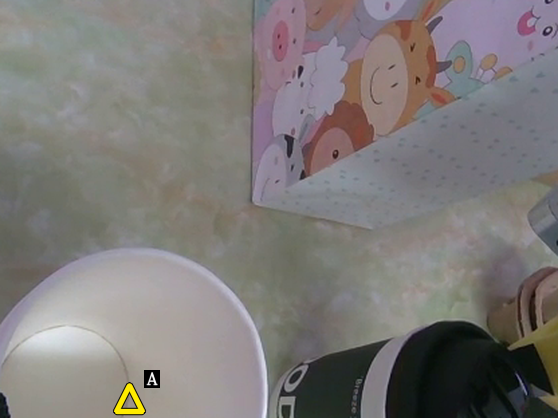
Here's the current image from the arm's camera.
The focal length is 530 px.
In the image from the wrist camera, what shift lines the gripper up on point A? Left by 0.065 m / down by 0.127 m.
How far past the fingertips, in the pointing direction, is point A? 0.112 m.
